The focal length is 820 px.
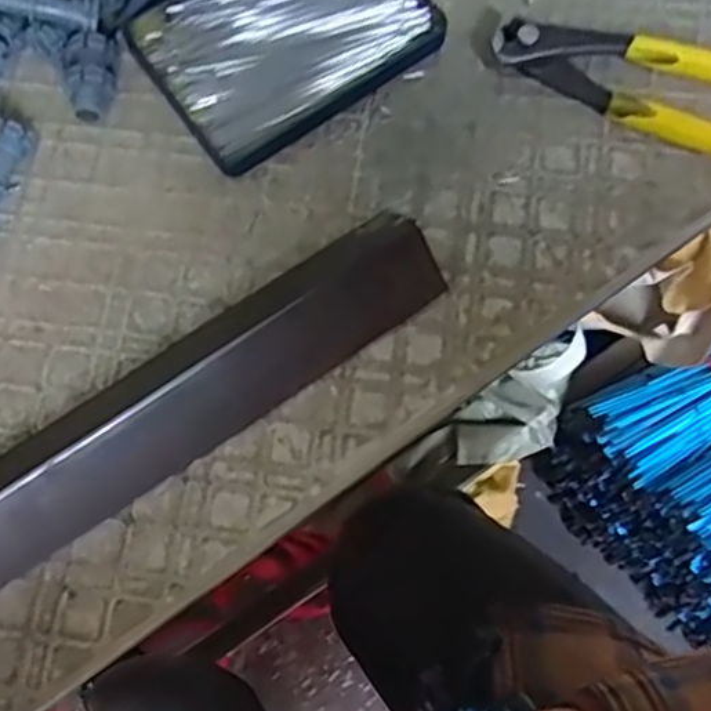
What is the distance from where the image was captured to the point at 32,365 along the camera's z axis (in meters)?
0.350

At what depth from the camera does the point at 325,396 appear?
34.9cm

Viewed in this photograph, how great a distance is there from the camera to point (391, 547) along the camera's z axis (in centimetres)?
62.6

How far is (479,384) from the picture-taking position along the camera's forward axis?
0.353 meters

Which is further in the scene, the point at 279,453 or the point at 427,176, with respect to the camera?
the point at 427,176

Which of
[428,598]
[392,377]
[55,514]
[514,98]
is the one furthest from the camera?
[428,598]

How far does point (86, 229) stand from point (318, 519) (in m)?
0.716

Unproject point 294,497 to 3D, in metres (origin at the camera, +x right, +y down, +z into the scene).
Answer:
(-0.026, 0.059, 0.334)

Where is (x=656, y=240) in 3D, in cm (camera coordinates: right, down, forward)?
(13.0, -4.9, 37.2)

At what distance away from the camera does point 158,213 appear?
0.375 metres

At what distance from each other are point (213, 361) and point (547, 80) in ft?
0.687

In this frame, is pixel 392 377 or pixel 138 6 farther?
pixel 138 6

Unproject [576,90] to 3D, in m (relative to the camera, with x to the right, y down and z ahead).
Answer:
(0.101, -0.122, 0.399)

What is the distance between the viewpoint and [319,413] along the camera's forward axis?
34.6cm

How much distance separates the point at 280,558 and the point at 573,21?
79.2cm

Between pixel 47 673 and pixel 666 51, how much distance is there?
377mm

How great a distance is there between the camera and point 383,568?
0.624m

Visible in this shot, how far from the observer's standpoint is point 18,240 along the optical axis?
0.370 meters

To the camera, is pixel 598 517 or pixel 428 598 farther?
pixel 598 517

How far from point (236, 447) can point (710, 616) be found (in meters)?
0.818

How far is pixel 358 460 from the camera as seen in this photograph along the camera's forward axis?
1.115 feet

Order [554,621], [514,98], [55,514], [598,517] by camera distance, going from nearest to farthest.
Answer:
[55,514] < [514,98] < [554,621] < [598,517]

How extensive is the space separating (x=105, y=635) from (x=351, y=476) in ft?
0.383
